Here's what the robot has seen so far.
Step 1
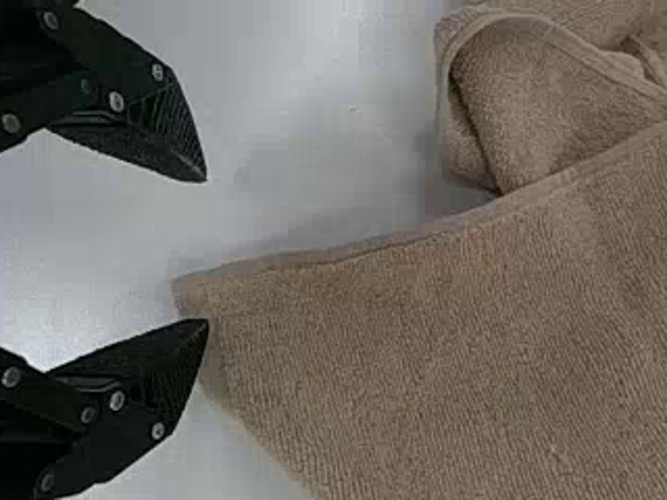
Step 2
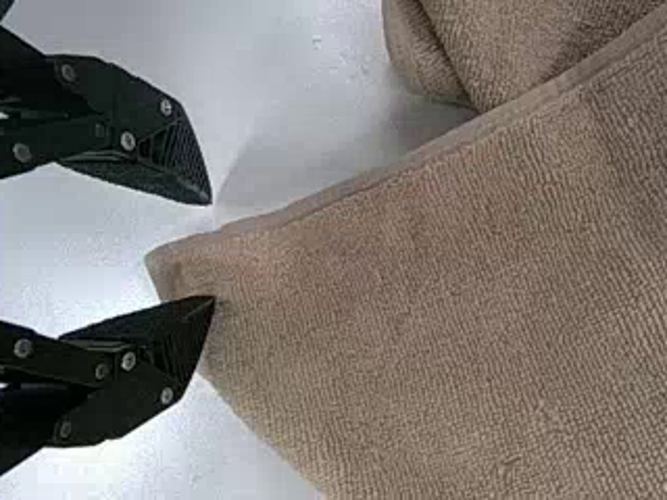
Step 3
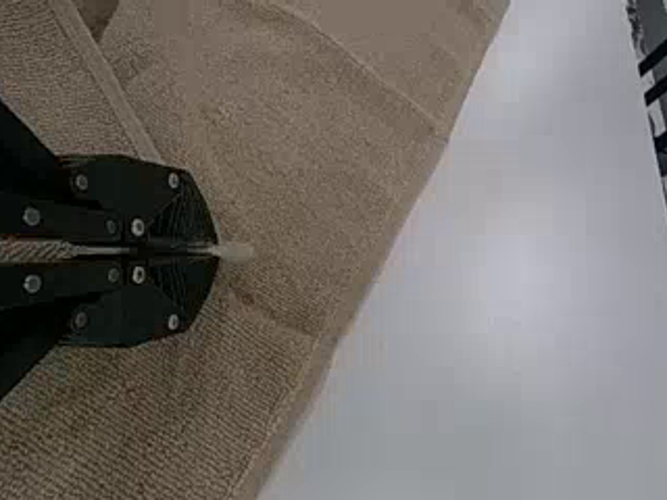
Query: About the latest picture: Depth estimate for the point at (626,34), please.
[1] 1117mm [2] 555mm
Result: 2
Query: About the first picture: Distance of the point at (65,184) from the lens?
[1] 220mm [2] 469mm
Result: 1
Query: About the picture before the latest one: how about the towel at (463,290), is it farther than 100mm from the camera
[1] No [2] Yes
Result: 2
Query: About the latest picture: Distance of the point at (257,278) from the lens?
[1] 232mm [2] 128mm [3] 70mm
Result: 1
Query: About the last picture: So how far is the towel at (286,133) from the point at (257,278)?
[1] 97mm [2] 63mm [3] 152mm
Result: 1
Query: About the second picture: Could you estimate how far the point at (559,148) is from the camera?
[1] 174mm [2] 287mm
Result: 1
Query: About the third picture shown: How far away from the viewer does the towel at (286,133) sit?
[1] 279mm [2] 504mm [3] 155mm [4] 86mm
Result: 1
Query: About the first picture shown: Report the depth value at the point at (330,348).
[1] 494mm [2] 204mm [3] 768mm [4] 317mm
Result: 2
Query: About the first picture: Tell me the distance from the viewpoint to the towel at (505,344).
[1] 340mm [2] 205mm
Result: 2
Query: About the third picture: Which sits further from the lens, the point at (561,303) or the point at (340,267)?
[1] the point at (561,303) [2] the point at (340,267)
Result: 1
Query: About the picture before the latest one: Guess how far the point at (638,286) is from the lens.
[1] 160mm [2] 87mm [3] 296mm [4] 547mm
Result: 1
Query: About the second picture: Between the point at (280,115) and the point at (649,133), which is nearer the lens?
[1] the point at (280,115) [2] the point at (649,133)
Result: 2
